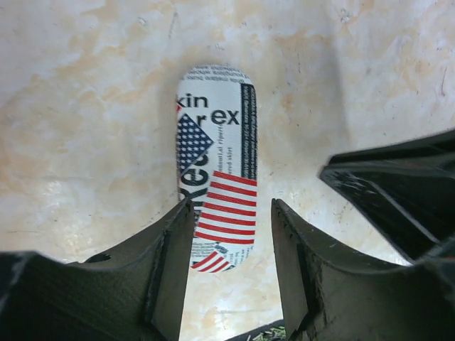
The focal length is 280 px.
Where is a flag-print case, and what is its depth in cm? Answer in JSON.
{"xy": [217, 124], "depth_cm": 19.1}
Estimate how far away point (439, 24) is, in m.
0.254
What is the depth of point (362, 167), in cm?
16.8
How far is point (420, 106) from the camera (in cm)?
26.6
